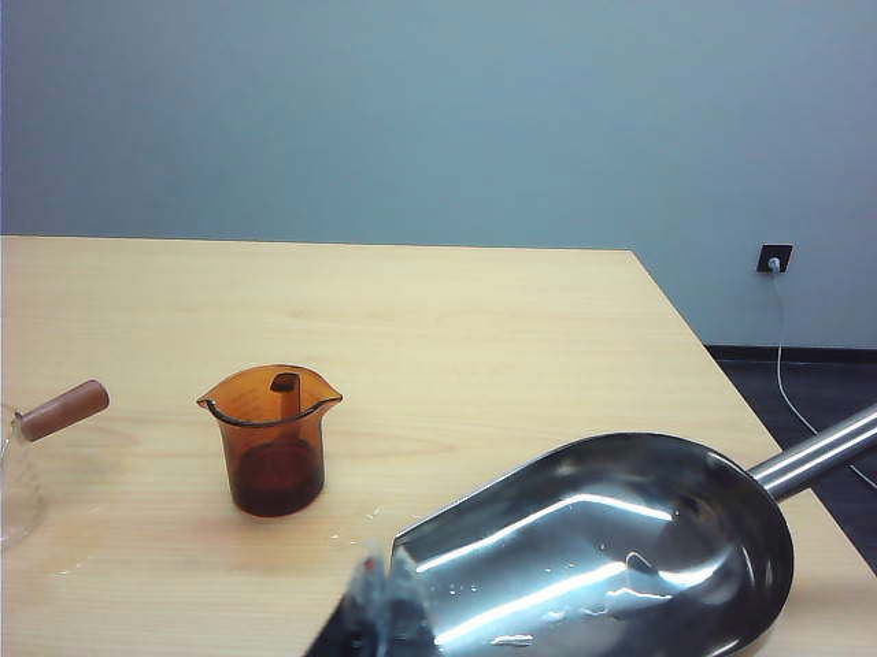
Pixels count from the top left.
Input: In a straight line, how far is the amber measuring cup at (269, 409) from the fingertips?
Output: Approx. 27.3 cm
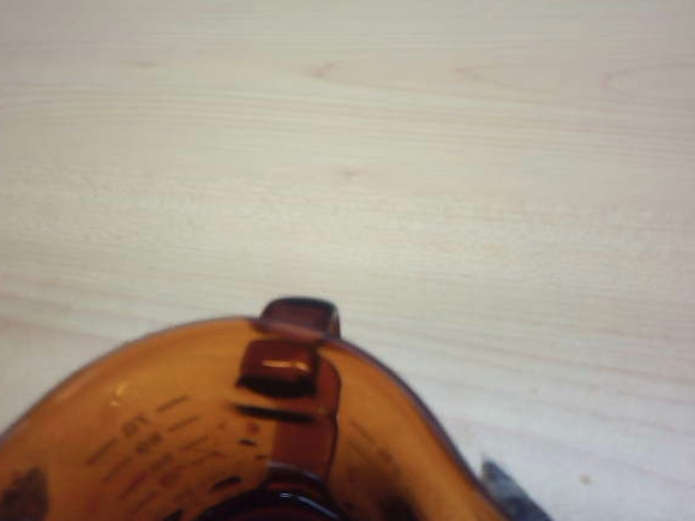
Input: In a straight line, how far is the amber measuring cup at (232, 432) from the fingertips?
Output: Approx. 1.1 cm
